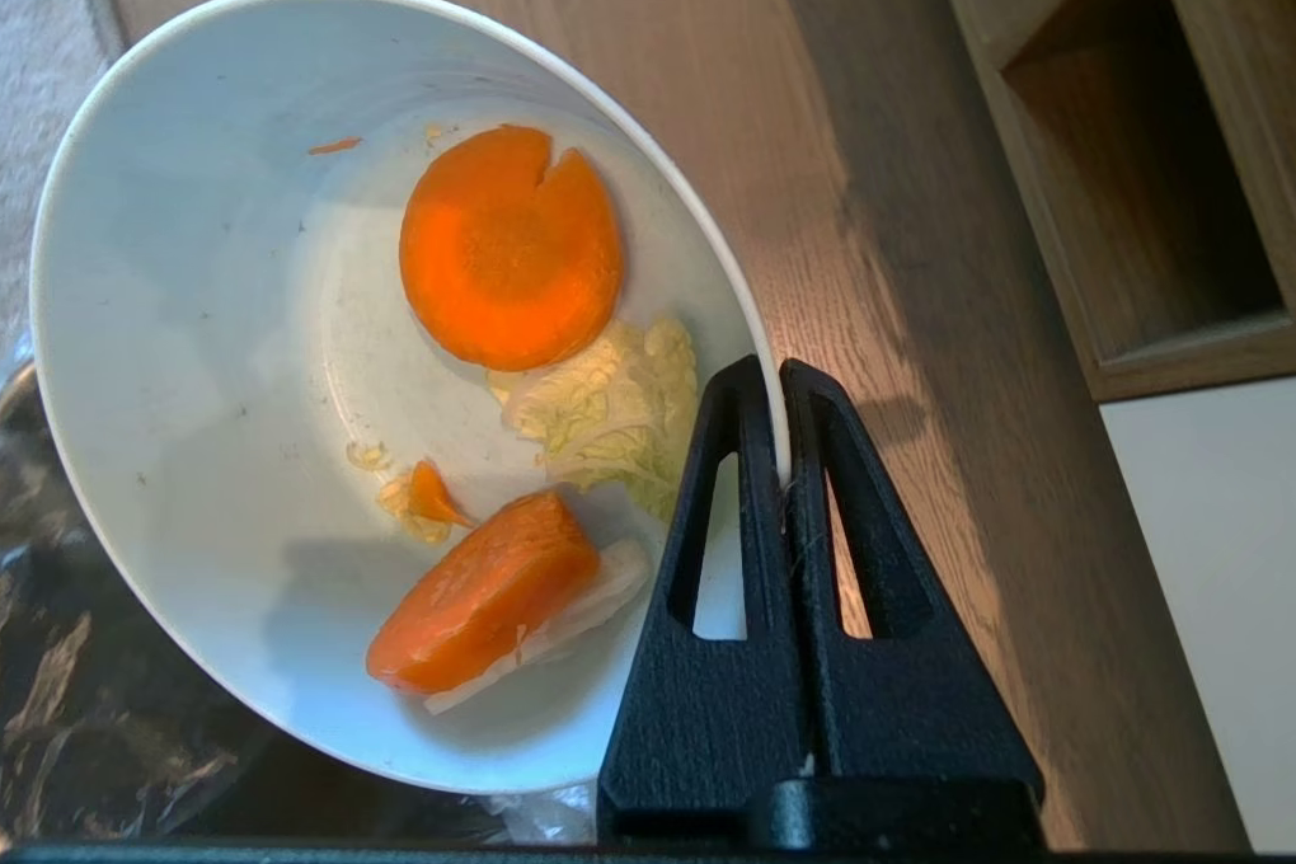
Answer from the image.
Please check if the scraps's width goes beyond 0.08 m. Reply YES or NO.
NO
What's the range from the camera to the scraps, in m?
Roughly 0.138 m from the viewpoint.
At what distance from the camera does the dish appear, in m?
The camera is 0.141 m from the dish.
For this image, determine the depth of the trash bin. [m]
It's 0.207 m away.
